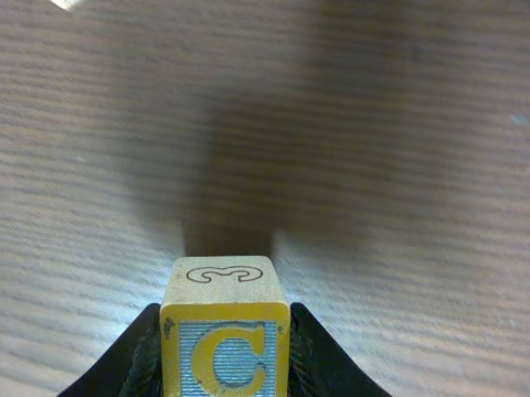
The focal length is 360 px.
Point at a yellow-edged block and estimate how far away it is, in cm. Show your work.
Pixel: (224, 310)
Endpoints: (161, 326), (288, 326)
Size in the image = 288 − 161 = 127 px
Real size ≈ 2.7 cm
Distance from the camera = focal length × real size ÷ size in the image = 360 × 2.7 ÷ 127 = 7.7 cm
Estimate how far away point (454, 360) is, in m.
0.124
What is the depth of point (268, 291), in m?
0.082
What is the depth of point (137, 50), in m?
0.119
